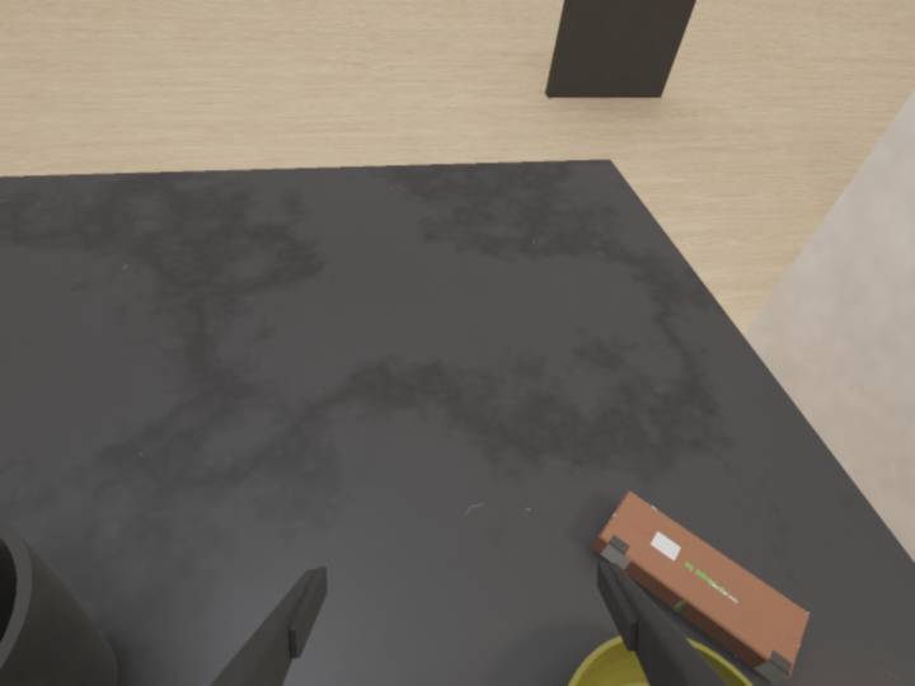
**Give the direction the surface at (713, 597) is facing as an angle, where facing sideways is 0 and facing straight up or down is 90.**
about 90°

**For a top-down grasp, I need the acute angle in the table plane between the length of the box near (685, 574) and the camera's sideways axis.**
about 39°

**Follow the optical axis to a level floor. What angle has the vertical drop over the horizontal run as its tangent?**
about 47°

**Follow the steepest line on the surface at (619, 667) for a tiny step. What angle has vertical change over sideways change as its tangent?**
about 49°

